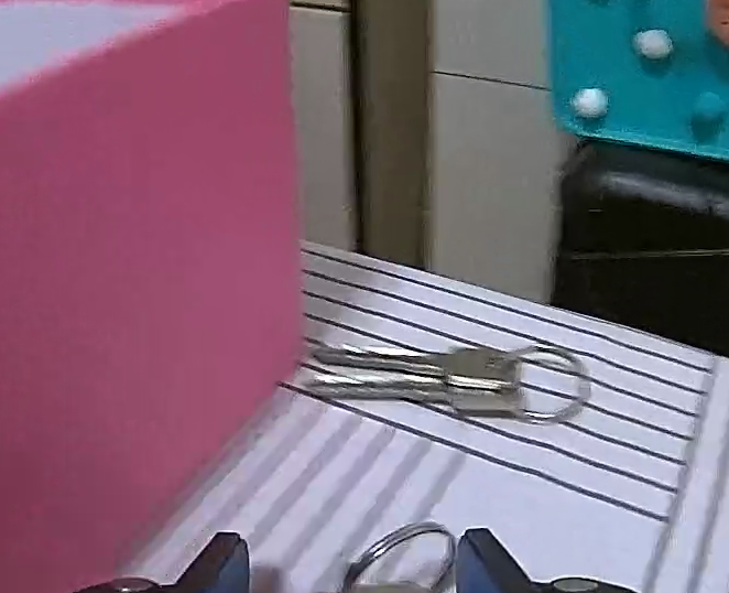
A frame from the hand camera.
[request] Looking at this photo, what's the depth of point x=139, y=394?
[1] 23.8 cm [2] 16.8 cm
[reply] [2]
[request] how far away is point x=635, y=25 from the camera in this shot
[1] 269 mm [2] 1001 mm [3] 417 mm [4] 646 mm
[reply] [4]
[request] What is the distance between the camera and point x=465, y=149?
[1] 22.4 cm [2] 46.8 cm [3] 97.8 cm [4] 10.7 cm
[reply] [3]
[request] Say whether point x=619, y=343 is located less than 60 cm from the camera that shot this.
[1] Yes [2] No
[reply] [1]
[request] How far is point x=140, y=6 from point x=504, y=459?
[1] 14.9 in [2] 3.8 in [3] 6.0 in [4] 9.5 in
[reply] [3]
